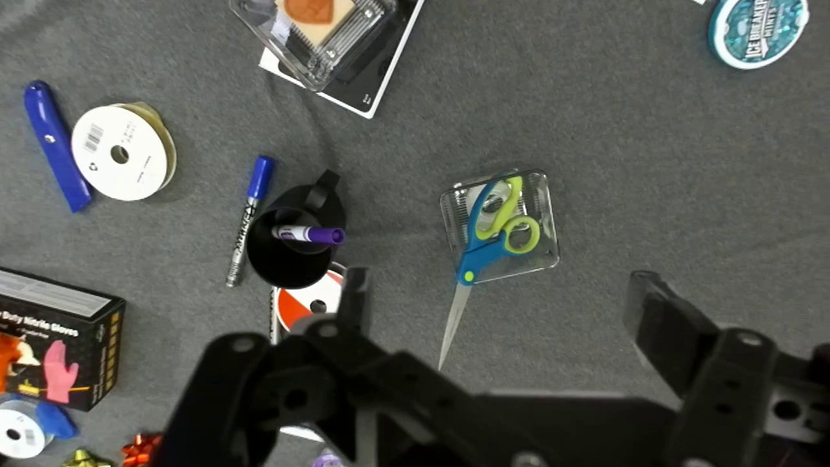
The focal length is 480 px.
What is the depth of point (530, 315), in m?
0.57
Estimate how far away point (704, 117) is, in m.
0.49
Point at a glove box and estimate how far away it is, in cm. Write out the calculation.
Location: (98, 350)
Edges: (40, 400), (67, 284)
Size in the image = sqrt((67 - 40)**2 + (400 - 284)**2) = 119 px
True size ~ 13.6 cm
Depth = focal length * true size / size in the image = 480 * 13.6 / 119 = 54.9 cm
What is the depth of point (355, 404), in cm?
9.6
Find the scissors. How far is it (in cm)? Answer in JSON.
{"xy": [470, 271], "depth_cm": 45.8}
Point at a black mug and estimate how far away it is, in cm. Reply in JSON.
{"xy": [286, 263], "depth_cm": 46.7}
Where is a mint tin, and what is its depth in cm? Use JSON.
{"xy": [755, 32], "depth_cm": 44.3}
